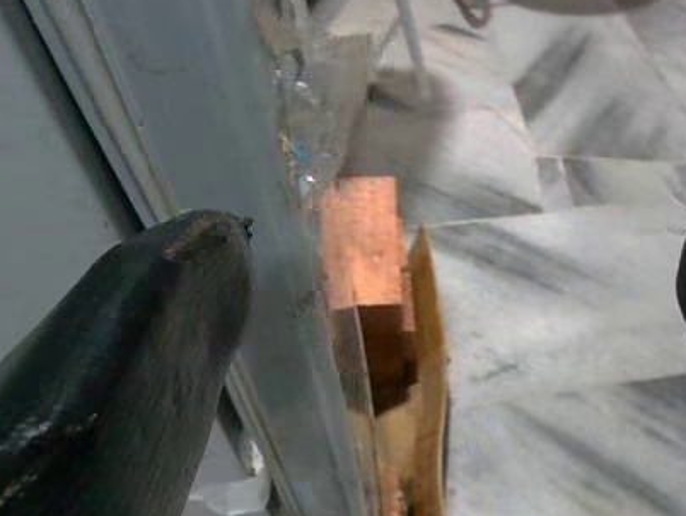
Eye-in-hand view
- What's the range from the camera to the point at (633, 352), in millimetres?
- 935 mm
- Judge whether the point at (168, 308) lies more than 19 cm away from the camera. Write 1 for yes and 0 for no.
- 0
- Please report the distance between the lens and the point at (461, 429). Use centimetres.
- 89.4 cm
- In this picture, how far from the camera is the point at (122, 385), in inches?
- 2.7 in
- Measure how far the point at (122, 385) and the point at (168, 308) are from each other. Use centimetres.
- 1.2 cm
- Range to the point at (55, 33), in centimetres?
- 12.2 cm
